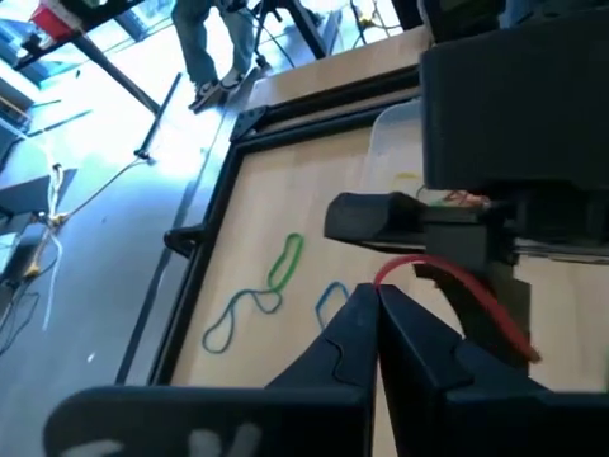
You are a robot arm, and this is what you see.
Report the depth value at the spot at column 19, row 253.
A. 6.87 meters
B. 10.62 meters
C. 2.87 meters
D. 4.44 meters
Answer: C
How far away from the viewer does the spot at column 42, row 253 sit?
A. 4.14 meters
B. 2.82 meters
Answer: B
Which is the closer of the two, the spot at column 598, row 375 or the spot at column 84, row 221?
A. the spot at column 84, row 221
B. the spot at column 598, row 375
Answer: B
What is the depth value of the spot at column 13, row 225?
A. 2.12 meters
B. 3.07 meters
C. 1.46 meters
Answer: B
